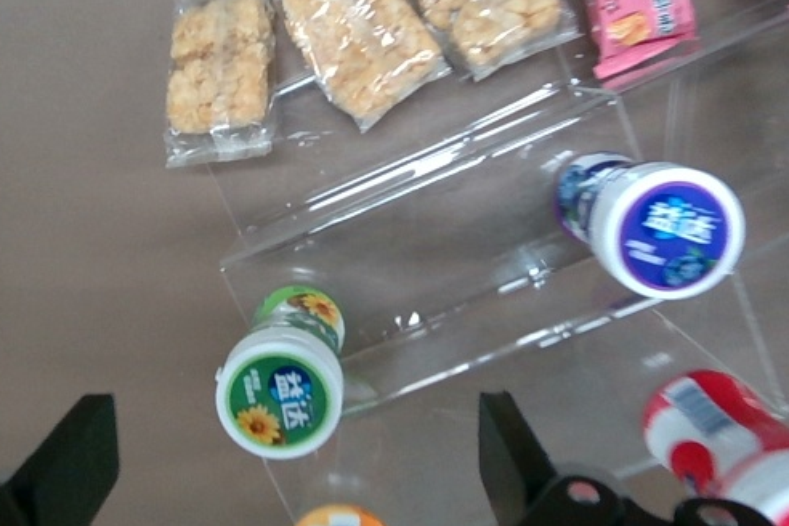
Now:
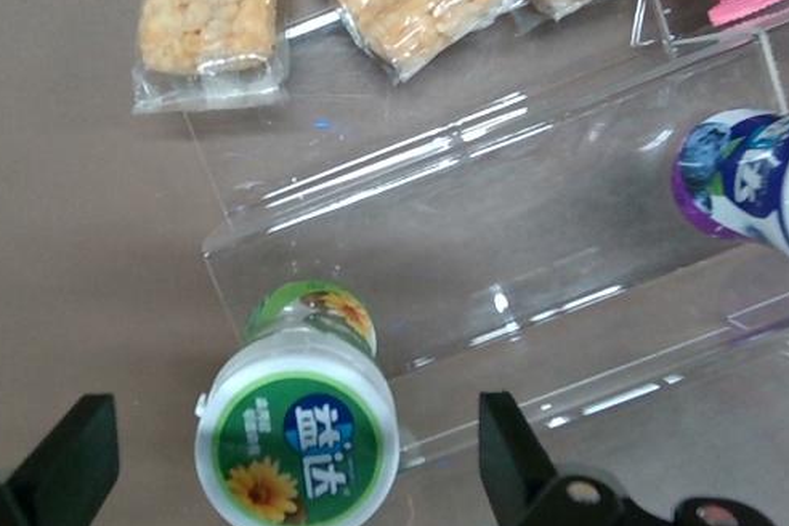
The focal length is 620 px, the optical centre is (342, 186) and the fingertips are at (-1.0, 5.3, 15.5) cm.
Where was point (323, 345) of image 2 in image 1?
[292, 336]
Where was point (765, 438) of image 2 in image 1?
[613, 377]
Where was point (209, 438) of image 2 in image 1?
[223, 394]
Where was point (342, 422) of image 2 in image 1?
[304, 383]
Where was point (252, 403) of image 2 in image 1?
[248, 372]
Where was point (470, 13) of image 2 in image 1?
[410, 80]
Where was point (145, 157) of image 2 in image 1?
[177, 190]
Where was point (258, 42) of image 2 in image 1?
[254, 110]
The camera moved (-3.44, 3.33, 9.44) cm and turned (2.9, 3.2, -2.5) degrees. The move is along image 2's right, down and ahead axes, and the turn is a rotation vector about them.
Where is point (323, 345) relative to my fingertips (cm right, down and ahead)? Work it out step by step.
In image 1: (292, 336)
Lens distortion: small
With the camera's turn undone = (292, 336) rotated by (-2.9, -3.2, 2.5) degrees = (249, 368)
Shift in x = 249 - 323 = -74 px
Pixels from centre = 249 - 342 = -93 px
Depth = (focal length · move right - pixels from centre · move ahead) / shift = (620 · (-3.44) - (-93) · 9.44) / (-74) = (-2132.8 - (-877.92)) / (-74) = -1254.88 / (-74) = 17.0 cm
Right of the camera = (x - centre x) · depth / focal length = (323 - 342) · 17.0 / 620 = -0.5 cm
Down from the camera = (y - centre y) · depth / focal length = (345 - 186) · 17.0 / 620 = 4.4 cm
From the fingertips = (right, down, depth) - fingertips = (-0.5, 4.4, 17.0) - (-1.0, 5.3, 15.5) = (0.5, -0.9, 1.5) cm
Would closing now pinch that exact spot? no
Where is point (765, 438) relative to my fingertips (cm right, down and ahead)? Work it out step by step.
In image 1: (613, 377)
Lens distortion: small
With the camera's turn undone = (613, 377) rotated by (-2.9, -3.2, 2.5) degrees = (568, 418)
Shift in x = 568 - 765 = -197 px
Pixels from centre = 568 - 342 = 226 px
Depth = (focal length · move right - pixels from centre · move ahead) / shift = (620 · (-3.44) - 226 · 9.44) / (-197) = (-2132.8 - 2133.44) / (-197) = -4266.24 / (-197) = 21.7 cm
Right of the camera ≈ 15.1 cm
Down from the camera ≈ 8.9 cm
From the fingertips = (right, down, depth) - fingertips = (15.1, 8.9, 21.7) - (-1.0, 5.3, 15.5) = (16.1, 3.6, 6.2) cm
Would closing now pinch that exact spot? no
